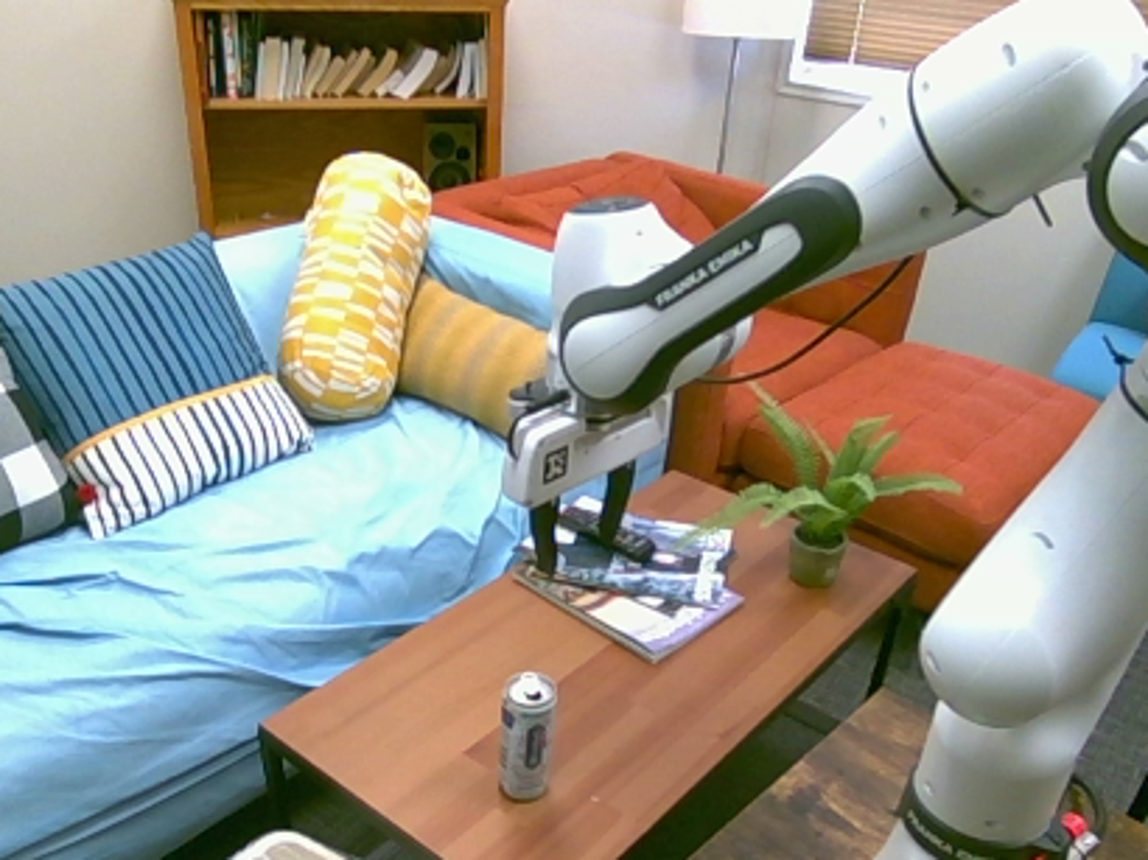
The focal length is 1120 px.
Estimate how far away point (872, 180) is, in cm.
70.6
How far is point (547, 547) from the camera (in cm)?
107.5
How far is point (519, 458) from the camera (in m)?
0.983
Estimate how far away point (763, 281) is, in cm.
74.9
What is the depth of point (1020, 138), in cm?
65.4
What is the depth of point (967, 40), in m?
0.664
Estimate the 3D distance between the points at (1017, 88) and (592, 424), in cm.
44.2
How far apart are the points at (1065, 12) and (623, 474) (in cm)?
54.9
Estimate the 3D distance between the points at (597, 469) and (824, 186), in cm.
38.3
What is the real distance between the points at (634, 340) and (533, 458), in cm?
18.6
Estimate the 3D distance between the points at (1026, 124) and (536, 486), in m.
0.473
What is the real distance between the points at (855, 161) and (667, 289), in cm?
14.5
